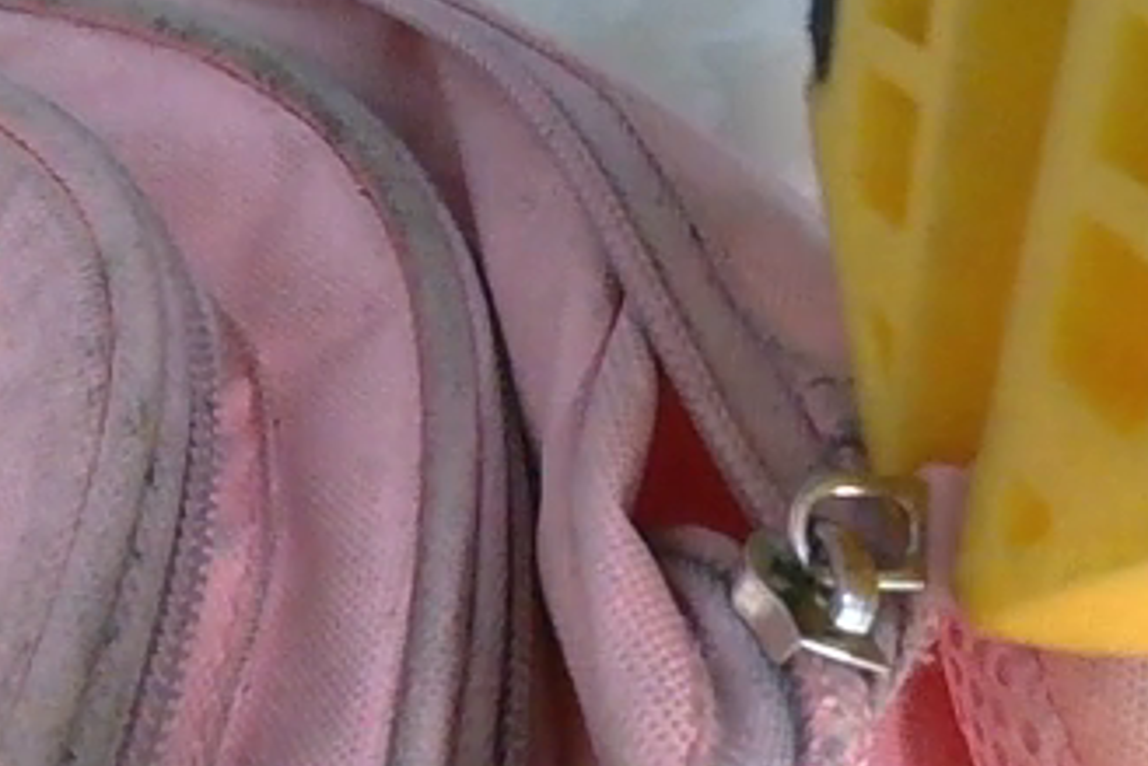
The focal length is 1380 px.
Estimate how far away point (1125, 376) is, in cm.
7.5
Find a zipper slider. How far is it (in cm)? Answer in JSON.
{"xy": [820, 578], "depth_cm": 8.9}
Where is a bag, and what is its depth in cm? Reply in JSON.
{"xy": [222, 410], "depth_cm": 12.0}
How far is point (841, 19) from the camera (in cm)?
10.1
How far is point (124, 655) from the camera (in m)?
0.105
